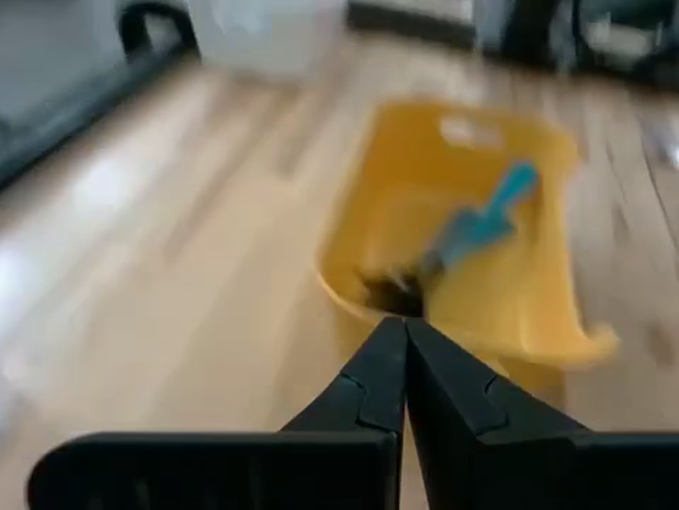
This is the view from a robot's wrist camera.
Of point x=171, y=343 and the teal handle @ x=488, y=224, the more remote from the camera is the teal handle @ x=488, y=224.
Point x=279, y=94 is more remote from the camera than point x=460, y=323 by 19.1 centimetres.
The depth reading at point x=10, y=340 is 26.9 centimetres.
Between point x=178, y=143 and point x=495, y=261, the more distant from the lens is point x=178, y=143.
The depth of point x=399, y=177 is 36.5 centimetres.
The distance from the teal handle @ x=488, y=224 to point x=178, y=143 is 27.4 centimetres.
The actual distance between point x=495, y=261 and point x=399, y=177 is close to 10.0 centimetres.
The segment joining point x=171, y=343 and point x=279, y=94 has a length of 30.4 centimetres.
